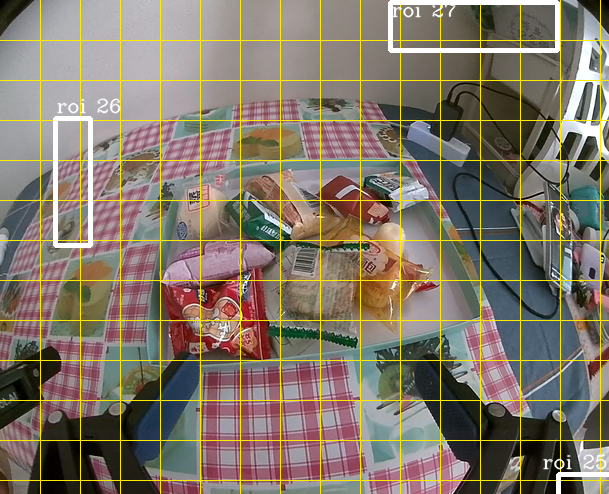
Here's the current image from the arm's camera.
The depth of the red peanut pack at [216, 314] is 6.9 in.
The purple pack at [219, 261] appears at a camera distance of 7.9 in.
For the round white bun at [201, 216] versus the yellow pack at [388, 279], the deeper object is the round white bun.
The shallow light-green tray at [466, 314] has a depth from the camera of 8.2 in.
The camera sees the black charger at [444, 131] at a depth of 14.3 in.
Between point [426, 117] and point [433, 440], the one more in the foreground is point [433, 440].
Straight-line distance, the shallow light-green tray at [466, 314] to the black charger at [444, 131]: 12.4 in.
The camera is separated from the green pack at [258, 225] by 8.3 in.
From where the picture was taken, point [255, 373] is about 7.4 in away.
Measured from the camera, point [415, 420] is 6.1 in away.
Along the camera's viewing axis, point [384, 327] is 8.2 in out.
